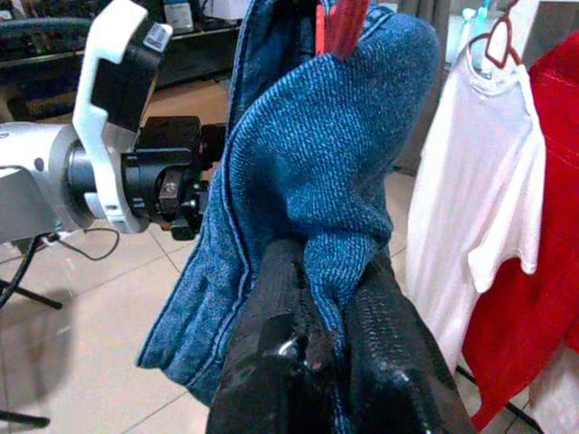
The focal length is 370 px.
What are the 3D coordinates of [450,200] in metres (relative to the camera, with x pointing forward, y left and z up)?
(0.679, -0.302, 0.022)

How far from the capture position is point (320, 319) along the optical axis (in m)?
0.06

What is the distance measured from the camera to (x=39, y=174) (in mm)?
183

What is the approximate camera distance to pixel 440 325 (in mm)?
701

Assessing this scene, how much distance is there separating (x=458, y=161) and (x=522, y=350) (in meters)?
0.33

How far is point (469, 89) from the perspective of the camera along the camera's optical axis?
1.963ft

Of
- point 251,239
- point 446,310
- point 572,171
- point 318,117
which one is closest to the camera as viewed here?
point 318,117

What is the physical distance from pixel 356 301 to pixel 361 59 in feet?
0.14

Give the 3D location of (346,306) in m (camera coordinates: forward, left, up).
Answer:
(0.066, -0.010, -0.017)

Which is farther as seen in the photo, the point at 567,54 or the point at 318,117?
the point at 567,54

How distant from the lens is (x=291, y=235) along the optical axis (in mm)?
86

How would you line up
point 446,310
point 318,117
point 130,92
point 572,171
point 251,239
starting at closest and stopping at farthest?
point 318,117 → point 251,239 → point 130,92 → point 572,171 → point 446,310

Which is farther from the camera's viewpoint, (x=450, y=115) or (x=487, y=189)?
(x=450, y=115)

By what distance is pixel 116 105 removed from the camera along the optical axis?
0.17 m

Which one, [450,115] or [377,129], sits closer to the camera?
[377,129]

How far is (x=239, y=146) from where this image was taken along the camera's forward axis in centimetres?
7.7

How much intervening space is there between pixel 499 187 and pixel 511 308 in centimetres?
21.3

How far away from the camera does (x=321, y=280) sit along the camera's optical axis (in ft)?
0.22

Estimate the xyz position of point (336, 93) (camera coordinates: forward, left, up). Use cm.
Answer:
(6.8, -0.9, 2.2)

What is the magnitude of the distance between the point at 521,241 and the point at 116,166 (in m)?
0.51

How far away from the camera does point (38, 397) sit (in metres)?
0.93

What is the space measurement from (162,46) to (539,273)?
55.2 centimetres

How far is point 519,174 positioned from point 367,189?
0.46m
